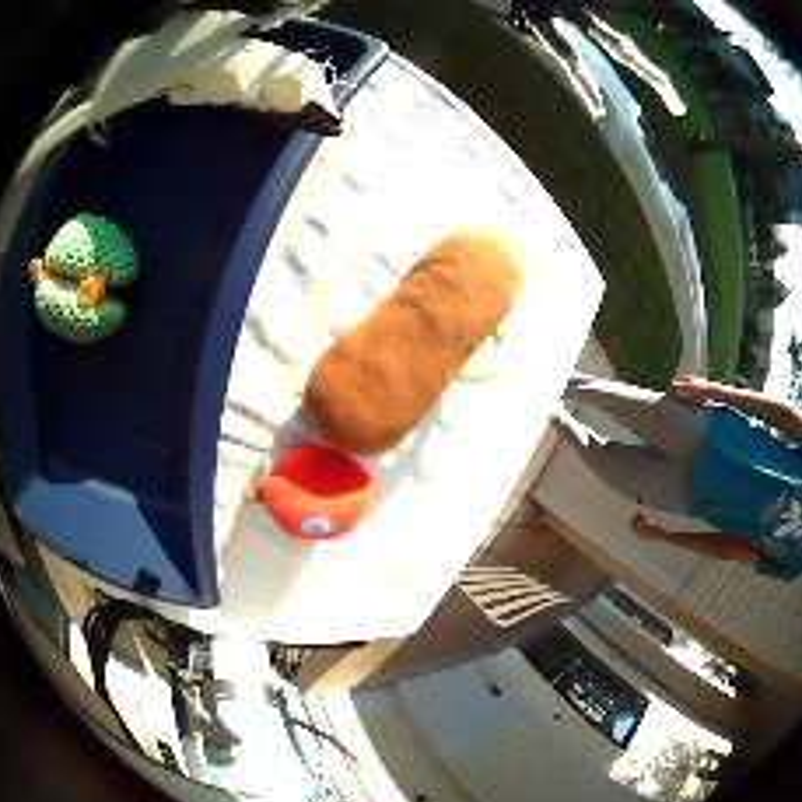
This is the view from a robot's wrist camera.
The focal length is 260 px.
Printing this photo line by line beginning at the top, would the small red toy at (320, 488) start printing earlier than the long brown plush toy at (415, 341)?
No.
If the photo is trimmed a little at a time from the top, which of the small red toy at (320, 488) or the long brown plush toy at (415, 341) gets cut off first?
The long brown plush toy.
